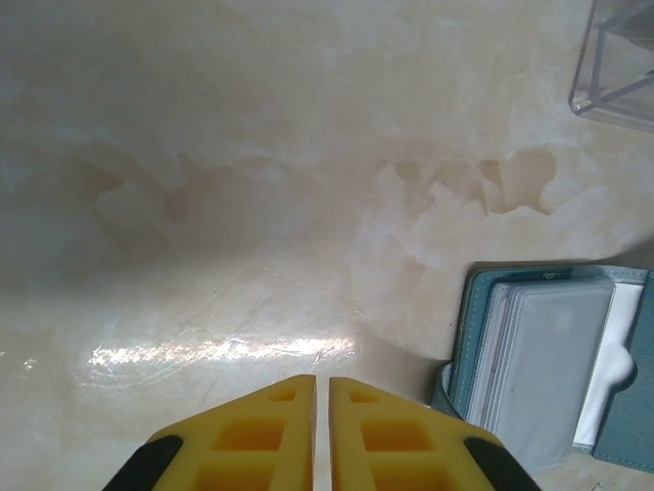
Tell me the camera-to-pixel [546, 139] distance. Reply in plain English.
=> Close to 0.158 metres.
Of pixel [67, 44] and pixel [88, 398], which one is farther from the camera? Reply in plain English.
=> Pixel [88, 398] lies farther out.
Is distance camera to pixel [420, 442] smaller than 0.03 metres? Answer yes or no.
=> no
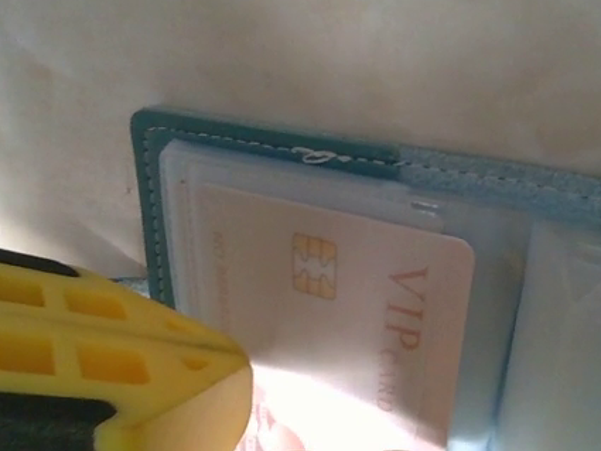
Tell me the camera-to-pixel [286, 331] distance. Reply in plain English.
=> Close to 0.108 metres.
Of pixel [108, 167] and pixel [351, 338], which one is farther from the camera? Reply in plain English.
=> Pixel [108, 167] lies farther out.
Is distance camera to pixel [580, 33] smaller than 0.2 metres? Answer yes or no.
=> yes
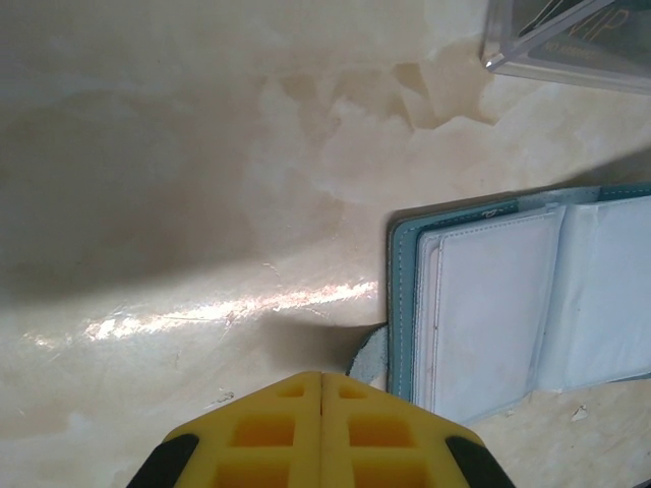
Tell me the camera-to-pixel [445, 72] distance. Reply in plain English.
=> Close to 0.129 metres.
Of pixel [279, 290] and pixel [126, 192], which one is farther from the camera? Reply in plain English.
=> Pixel [279, 290] lies farther out.
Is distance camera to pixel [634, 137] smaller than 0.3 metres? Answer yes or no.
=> yes
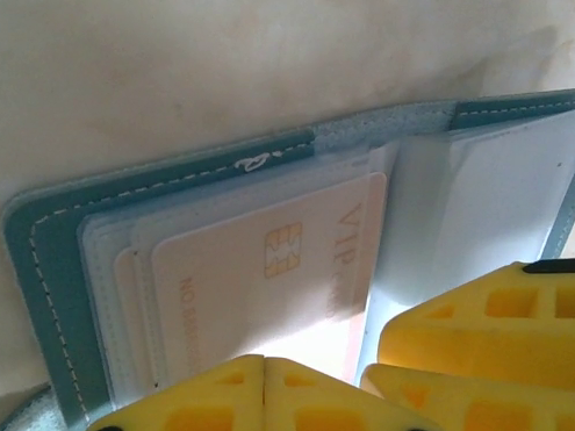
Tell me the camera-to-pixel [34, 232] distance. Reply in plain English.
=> Close to 0.066 metres.
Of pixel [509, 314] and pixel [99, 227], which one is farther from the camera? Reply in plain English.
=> Pixel [509, 314] lies farther out.
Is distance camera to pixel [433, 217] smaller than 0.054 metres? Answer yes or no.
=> no
